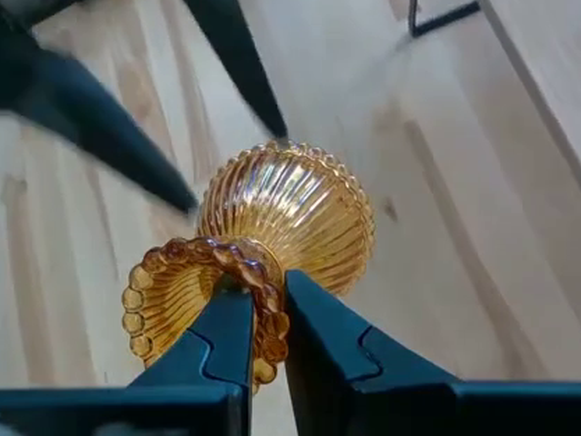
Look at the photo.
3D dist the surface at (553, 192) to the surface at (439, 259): 10.0 centimeters
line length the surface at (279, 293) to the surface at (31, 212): 46.6 centimeters
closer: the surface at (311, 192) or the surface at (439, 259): the surface at (311, 192)
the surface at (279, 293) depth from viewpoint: 10.0 centimeters
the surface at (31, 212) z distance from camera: 46.9 centimeters
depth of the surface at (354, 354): 6.9 centimeters
